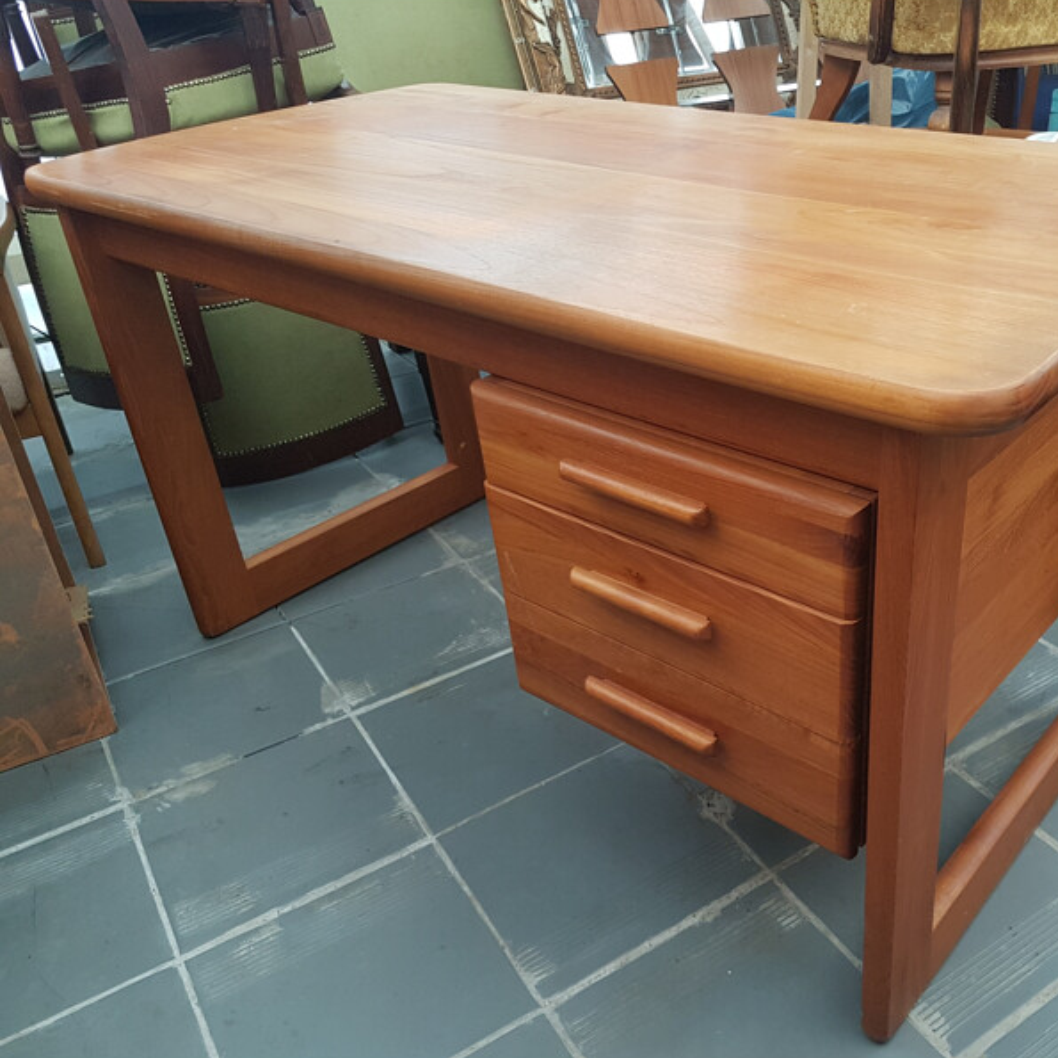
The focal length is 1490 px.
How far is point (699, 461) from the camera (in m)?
1.180
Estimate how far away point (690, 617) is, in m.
1.258
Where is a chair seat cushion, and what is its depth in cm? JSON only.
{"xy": [996, 22], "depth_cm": 217.2}
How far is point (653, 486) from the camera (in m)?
1.222
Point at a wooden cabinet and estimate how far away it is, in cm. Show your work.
Position in the image: (689, 600)
Edge pixels: (479, 383), (863, 792)
Span in pixels = √((863 − 479)² + (792 − 383)²) = 561 px
Physical span ≈ 47.5 cm
Depth = focal length × physical span / span in pixels = 1490 × 47.5 / 561 = 126.2 cm
